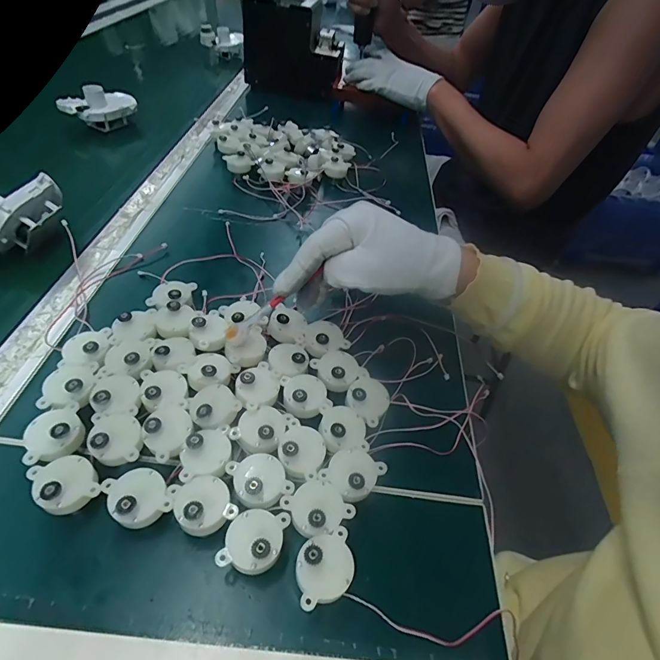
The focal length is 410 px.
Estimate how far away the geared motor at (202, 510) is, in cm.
25.3
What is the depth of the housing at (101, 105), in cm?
61.5
